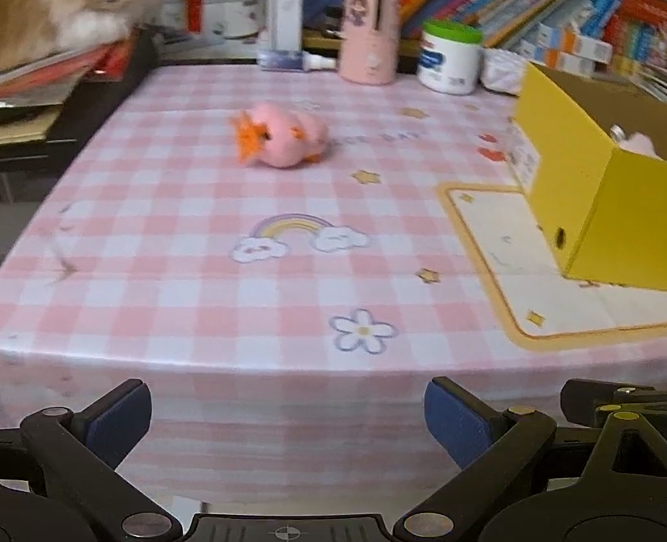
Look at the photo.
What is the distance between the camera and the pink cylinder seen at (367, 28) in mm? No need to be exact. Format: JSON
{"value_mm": 609}

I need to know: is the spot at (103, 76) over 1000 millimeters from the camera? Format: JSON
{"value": false}

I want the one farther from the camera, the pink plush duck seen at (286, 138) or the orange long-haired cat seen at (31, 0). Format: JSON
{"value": "orange long-haired cat"}

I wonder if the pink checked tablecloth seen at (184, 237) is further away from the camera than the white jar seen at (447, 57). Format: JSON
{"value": false}

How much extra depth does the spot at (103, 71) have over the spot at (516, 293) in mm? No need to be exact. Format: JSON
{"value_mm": 189}

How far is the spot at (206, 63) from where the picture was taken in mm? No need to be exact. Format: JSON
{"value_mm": 728}

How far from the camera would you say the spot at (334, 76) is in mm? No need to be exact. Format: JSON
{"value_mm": 676}

